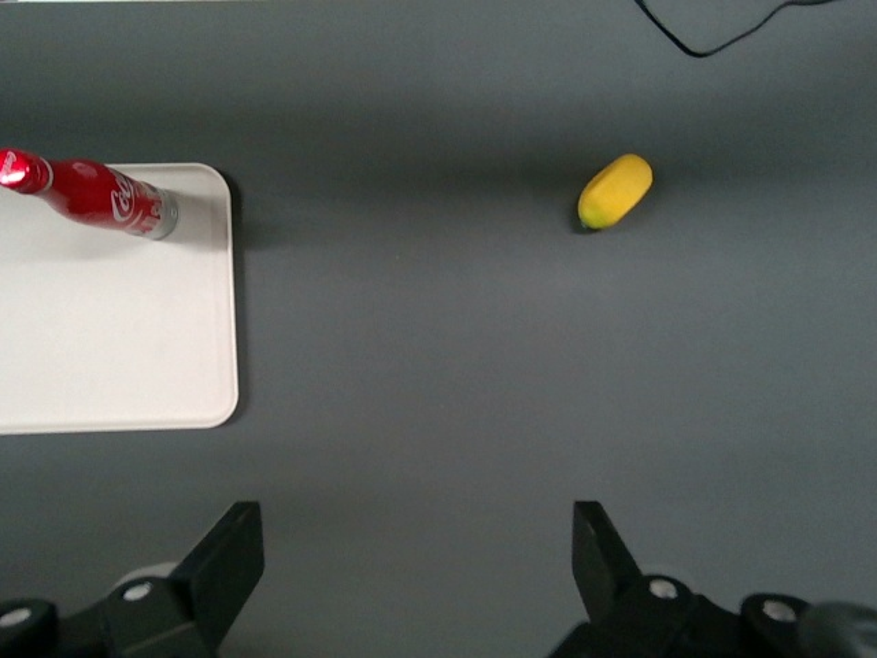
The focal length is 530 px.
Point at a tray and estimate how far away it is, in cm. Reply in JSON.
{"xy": [117, 321], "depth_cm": 53.4}
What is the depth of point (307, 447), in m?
0.550
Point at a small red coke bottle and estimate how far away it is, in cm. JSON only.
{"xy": [89, 192], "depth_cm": 39.8}
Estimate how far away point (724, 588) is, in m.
0.584
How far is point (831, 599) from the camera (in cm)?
59.2
